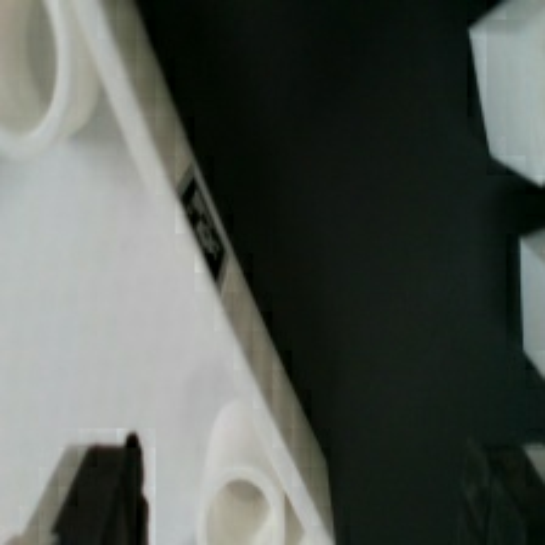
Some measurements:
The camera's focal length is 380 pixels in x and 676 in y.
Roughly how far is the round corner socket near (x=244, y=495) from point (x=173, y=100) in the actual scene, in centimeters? Roughly 9.4 centimeters in a straight line.
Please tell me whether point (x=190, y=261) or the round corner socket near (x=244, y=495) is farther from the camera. The round corner socket near (x=244, y=495).
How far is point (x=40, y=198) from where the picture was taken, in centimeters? The depth is 14.4 centimeters.
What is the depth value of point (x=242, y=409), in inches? 6.1 inches from the camera.
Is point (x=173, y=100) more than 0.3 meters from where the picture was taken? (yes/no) no
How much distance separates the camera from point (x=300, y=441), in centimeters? Somewhere near 14.8 centimeters.
